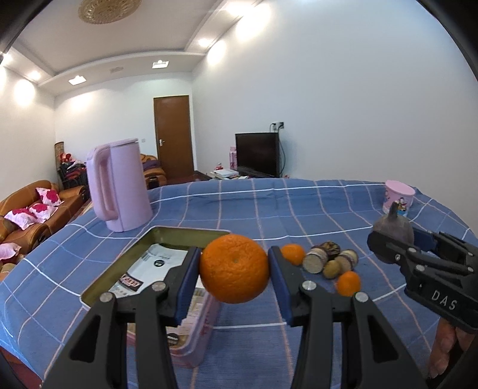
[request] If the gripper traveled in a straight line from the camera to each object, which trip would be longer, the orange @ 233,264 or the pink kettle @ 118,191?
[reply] the pink kettle
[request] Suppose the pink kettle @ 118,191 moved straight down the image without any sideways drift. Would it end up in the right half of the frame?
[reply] no
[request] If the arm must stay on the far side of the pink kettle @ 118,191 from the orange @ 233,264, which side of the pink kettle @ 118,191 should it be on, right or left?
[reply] left
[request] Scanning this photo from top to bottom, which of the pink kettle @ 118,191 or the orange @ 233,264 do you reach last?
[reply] the orange
